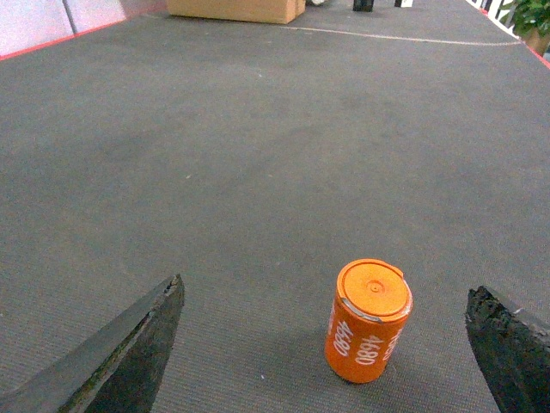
Q: Do I correct left or right to get aligned with the round orange flat-topped cap?
A: Right.
Q: What is the depth value of the round orange flat-topped cap (centimetres)?
A: ~20.4 centimetres.
